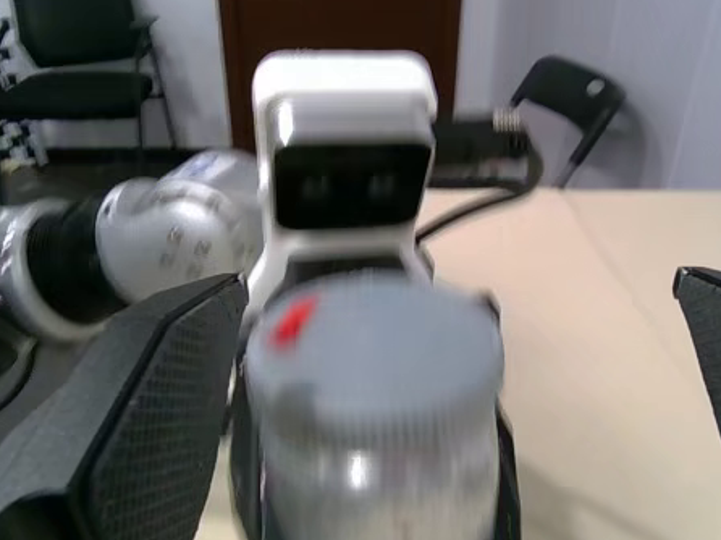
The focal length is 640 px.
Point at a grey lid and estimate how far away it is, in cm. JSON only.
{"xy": [390, 354], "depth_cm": 11.0}
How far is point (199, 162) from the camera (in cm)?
27.5
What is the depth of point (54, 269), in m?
0.268
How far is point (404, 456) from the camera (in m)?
0.097
